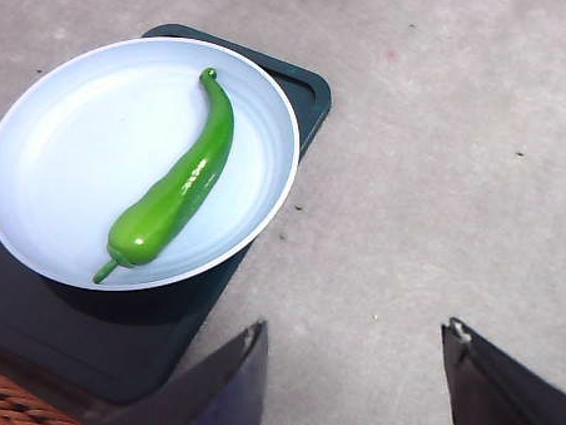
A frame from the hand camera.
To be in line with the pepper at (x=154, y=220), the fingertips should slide 12 centimetres to the left.
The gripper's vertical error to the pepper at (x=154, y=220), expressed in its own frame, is 5 centimetres down.
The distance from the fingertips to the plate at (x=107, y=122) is 34 centimetres.
